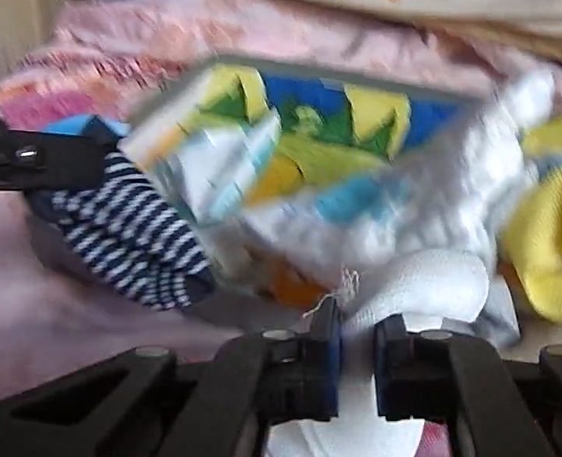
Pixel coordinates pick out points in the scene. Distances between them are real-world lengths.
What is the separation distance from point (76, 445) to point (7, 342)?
0.277 m

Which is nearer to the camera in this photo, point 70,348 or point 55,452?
point 55,452

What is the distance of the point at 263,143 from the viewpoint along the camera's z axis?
36.4 cm

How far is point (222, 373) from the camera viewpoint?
85 mm

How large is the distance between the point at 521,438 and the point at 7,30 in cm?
127.3

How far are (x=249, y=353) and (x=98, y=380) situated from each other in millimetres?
24

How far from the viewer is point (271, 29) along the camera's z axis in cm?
53.9

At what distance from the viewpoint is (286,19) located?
0.540 meters

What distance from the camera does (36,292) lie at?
1.079ft

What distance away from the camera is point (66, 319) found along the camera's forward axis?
311 millimetres

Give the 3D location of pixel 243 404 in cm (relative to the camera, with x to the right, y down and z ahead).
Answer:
(-0.5, 2.3, 7.6)

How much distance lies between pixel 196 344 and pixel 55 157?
0.135 m

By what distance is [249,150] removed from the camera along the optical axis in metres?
0.358

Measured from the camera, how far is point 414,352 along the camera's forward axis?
0.102 m

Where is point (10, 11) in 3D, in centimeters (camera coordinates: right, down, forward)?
(-58.5, -43.1, 108.1)

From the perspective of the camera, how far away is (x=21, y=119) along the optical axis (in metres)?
0.514

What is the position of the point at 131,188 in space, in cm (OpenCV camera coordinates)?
(-6.1, -1.5, 23.6)

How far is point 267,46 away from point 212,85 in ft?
0.236

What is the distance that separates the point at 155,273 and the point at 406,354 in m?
0.172
